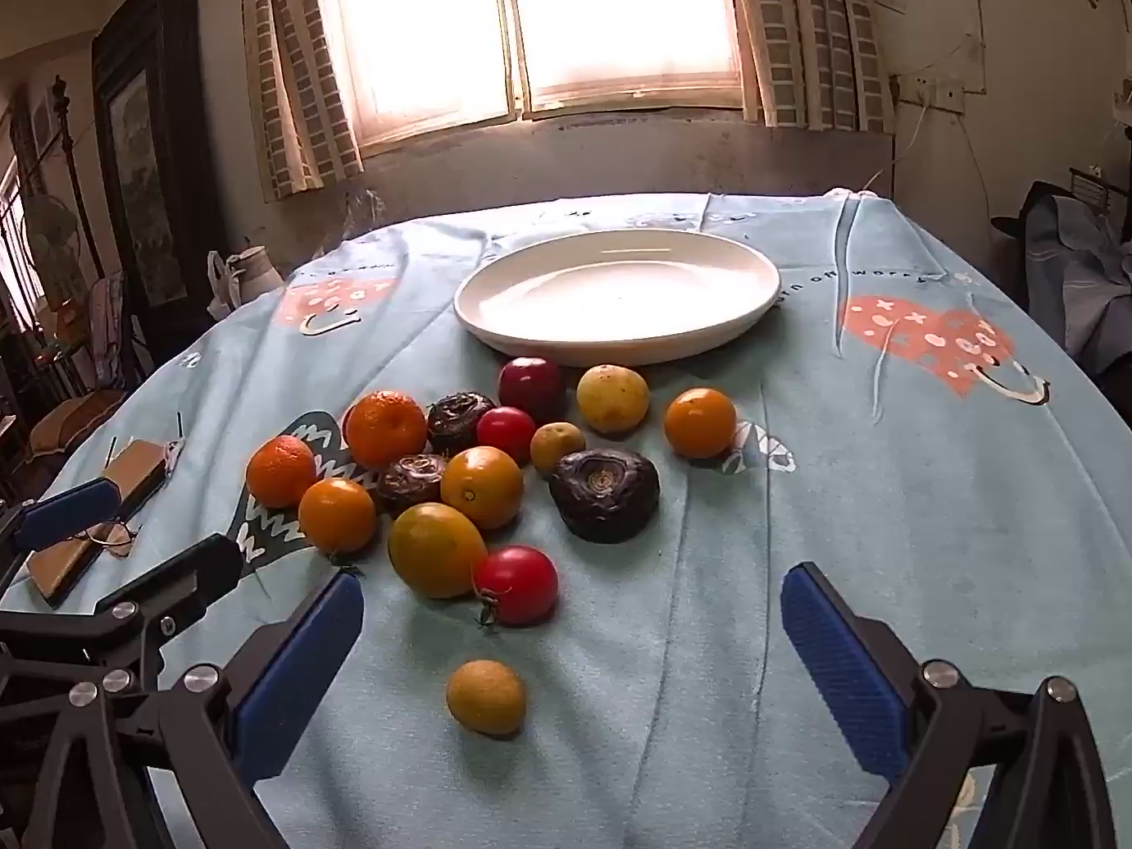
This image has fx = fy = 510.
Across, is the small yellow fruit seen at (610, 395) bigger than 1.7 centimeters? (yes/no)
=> yes
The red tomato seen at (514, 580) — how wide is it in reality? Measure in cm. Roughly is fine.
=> 3 centimeters
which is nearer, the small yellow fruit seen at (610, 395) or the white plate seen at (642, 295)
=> the small yellow fruit
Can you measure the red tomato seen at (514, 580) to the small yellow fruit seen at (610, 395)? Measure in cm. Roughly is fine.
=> 12 centimeters
